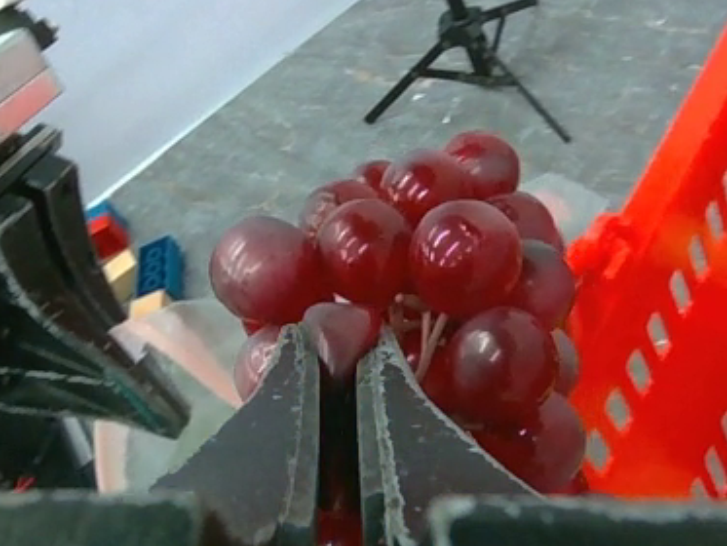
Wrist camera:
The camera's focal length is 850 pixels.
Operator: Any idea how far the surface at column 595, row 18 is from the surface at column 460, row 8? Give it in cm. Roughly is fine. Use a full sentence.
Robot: Going straight from the surface at column 595, row 18 to the surface at column 460, row 8 covers 14 cm.
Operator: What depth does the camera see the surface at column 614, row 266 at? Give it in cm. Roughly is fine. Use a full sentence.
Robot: From the viewpoint of this photo, the surface at column 614, row 266 is 26 cm away.
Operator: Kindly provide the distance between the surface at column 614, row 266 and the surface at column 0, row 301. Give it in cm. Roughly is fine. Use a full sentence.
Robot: Measured in 3D, the distance from the surface at column 614, row 266 to the surface at column 0, row 301 is 22 cm.
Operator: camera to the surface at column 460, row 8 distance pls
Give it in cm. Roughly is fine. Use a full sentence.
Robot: The camera sees the surface at column 460, row 8 at a depth of 64 cm.
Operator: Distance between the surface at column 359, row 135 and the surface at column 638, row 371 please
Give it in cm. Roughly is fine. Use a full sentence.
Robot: In the real scene, the surface at column 359, row 135 and the surface at column 638, row 371 are separated by 48 cm, point to point.
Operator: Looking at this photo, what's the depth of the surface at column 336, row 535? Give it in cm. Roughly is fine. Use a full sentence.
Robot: Measured from the camera, the surface at column 336, row 535 is 11 cm away.
